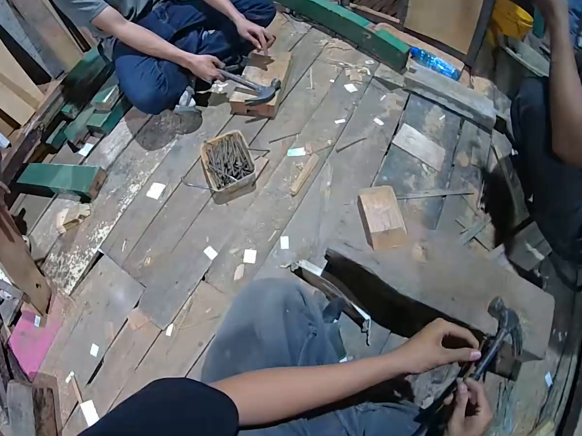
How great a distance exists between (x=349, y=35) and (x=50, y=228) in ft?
4.41

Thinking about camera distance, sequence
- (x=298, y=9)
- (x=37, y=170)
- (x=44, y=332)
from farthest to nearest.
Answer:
(x=298, y=9)
(x=37, y=170)
(x=44, y=332)

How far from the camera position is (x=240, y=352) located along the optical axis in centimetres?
37.9

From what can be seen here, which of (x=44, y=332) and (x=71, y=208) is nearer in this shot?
(x=44, y=332)

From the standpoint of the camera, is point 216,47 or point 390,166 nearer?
point 390,166

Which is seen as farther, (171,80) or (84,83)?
(84,83)

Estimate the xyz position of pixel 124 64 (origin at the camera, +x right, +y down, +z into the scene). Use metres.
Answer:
(-0.500, -0.490, 0.739)

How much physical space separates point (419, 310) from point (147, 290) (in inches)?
24.54

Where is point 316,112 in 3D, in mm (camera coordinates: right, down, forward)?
(87, -329, 895)

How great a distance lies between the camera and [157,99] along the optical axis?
733 millimetres

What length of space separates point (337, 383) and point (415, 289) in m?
0.26

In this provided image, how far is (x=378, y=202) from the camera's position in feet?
1.82

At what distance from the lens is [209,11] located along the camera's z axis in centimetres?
90.1

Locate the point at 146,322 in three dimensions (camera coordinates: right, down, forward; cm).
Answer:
(-33.7, 25.3, 62.3)

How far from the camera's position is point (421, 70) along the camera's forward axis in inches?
35.03

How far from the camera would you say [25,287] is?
568mm

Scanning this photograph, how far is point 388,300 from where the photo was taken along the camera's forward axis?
1.848 ft

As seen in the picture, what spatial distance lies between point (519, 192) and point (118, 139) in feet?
4.54

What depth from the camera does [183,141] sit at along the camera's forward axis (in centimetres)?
87.4

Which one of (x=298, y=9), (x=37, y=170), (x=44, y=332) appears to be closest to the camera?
(x=44, y=332)

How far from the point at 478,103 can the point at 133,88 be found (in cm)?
112.8

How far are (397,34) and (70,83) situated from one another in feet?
4.67

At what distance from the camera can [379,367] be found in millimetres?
334
